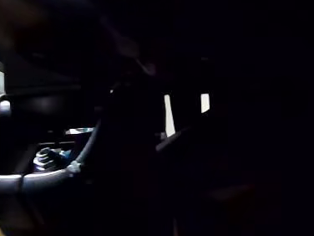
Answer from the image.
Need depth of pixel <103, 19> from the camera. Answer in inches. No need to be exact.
2 inches
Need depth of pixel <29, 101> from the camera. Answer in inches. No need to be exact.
3 inches
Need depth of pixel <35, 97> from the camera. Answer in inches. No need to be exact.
3 inches
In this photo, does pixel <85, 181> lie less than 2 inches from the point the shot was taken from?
no
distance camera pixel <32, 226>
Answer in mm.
62 millimetres
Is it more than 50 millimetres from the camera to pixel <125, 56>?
yes
